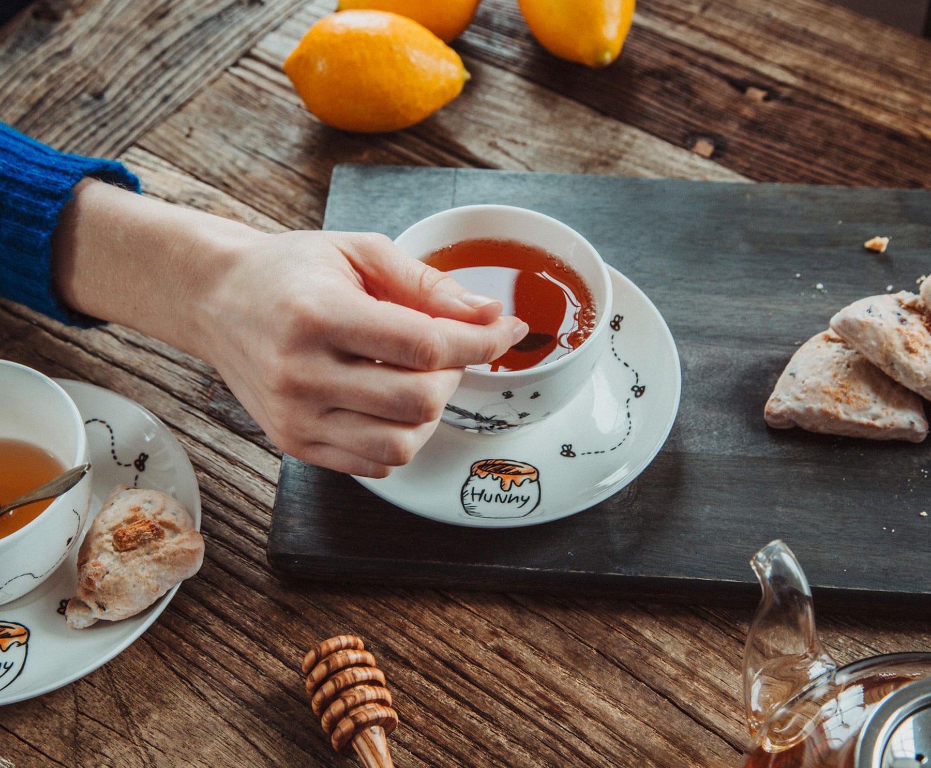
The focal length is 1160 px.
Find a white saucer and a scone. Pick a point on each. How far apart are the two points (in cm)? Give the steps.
White saucer: pixel (557, 440), depth ~ 47.2 cm
Scone: pixel (132, 556), depth ~ 42.7 cm
Offset across the image ~ 16.5 cm
Depth offset = 47.2 - 42.7 = 4.5 cm
Distance = sqrt(offset across the image**2 + depth offset**2) = sqrt(16.5**2 + 4.5**2) = 17.1 cm
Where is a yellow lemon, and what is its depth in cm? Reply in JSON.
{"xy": [373, 72], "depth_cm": 56.4}
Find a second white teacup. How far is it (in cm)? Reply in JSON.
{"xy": [536, 381], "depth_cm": 43.3}
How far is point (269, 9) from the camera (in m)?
0.660
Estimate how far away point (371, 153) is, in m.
0.604
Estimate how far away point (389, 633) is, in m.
0.453
